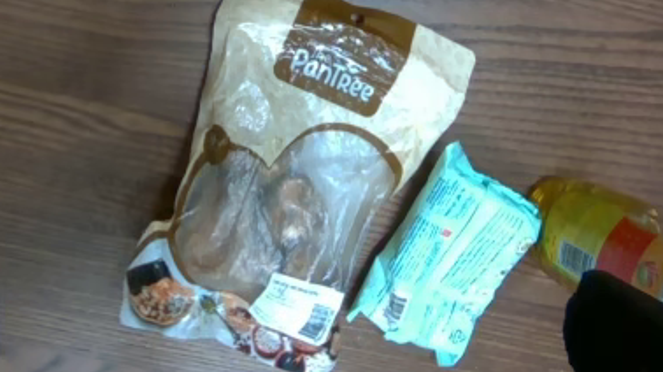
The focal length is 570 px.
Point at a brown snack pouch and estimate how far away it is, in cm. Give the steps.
Location: (337, 81)
Opposite edges: (221, 342), (360, 8)
Size in the image = √((360 - 221)² + (342 - 8)²) = 362 px
Physical size ≈ 21.3 cm
Depth = focal length · physical size / size in the image = 570 · 21.3 / 362 = 33.5 cm
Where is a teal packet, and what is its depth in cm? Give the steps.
Location: (465, 234)
Opposite edges: (397, 342), (498, 183)
Size in the image = √((498 - 397)² + (342 - 183)²) = 188 px
Physical size ≈ 11.5 cm
Depth = focal length · physical size / size in the image = 570 · 11.5 / 188 = 34.9 cm
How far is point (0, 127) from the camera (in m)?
0.340
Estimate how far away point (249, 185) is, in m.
0.320
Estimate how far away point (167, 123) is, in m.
0.346
